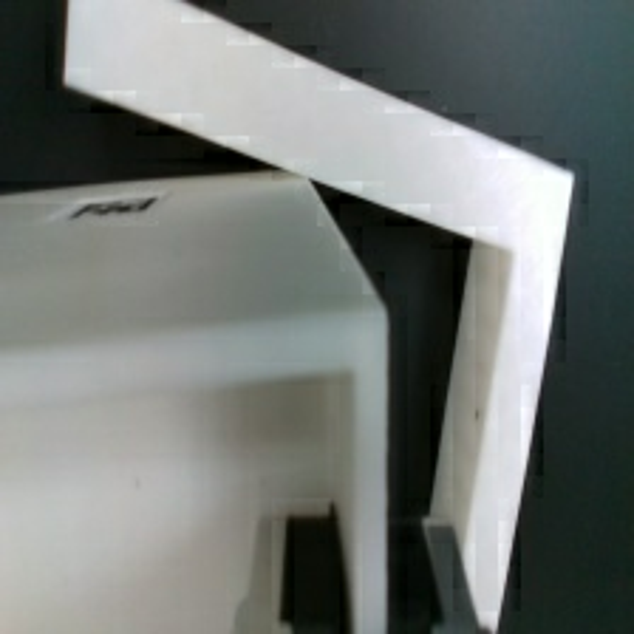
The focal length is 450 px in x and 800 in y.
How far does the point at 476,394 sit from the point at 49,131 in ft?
0.544

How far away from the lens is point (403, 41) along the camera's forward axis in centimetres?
17.3

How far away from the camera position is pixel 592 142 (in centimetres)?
19.2

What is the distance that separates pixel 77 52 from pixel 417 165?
0.106 metres

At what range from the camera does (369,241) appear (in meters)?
0.182

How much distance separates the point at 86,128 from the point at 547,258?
0.168m

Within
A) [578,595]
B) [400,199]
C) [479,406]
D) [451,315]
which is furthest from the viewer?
[578,595]

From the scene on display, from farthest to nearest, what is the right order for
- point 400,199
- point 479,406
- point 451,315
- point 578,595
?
point 578,595 → point 451,315 → point 479,406 → point 400,199

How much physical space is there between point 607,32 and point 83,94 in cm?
20.6

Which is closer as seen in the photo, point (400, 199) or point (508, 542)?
point (400, 199)

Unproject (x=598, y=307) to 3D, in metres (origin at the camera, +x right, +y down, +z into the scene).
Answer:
(0.125, -0.001, 0.203)

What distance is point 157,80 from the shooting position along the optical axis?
13.4 cm

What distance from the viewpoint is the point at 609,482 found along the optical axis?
21.7cm

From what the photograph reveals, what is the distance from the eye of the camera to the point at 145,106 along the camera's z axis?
0.134m

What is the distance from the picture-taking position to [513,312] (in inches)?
6.44

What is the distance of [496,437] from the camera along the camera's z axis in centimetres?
16.9

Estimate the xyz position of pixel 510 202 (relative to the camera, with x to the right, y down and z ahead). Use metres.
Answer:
(0.067, -0.022, 0.158)

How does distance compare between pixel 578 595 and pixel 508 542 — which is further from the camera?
pixel 578 595

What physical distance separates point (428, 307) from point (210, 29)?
0.350 ft

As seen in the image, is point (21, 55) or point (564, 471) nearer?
point (21, 55)

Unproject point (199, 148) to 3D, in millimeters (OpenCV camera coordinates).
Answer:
(-45, -34, 166)

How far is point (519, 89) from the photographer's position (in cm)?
18.3

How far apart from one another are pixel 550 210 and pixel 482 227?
0.086 feet
